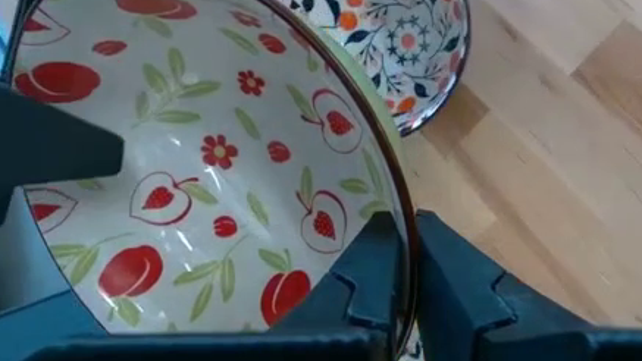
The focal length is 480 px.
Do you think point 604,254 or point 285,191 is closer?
point 285,191

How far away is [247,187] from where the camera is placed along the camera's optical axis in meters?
0.166

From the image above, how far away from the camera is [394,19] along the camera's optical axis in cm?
29.3

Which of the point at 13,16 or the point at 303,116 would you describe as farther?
the point at 13,16

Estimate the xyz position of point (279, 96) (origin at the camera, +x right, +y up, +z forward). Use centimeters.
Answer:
(-1.2, 2.5, 14.4)

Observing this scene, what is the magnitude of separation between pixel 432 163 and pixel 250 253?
0.173 meters

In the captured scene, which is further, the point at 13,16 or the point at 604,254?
the point at 13,16

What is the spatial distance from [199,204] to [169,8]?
67 mm

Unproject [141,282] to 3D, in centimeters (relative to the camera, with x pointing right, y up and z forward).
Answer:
(-5.7, -3.3, 16.2)

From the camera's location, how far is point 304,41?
9.9 centimetres

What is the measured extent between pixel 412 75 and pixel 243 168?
16.4cm

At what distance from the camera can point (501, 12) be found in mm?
261

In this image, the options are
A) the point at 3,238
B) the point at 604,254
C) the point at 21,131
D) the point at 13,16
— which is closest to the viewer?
the point at 21,131

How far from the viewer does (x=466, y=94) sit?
28.3cm

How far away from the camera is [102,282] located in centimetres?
15.8

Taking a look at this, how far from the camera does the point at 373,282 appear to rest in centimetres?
7.2

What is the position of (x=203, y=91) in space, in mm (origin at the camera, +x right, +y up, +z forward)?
(-37, 28, 153)

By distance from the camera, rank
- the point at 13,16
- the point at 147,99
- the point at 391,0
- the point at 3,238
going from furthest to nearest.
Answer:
the point at 3,238 → the point at 13,16 → the point at 391,0 → the point at 147,99

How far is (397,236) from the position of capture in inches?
3.56

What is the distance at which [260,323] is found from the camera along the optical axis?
0.515 ft

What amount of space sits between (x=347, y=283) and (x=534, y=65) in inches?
9.09

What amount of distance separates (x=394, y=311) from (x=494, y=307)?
14mm

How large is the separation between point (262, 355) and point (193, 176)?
5.43 inches
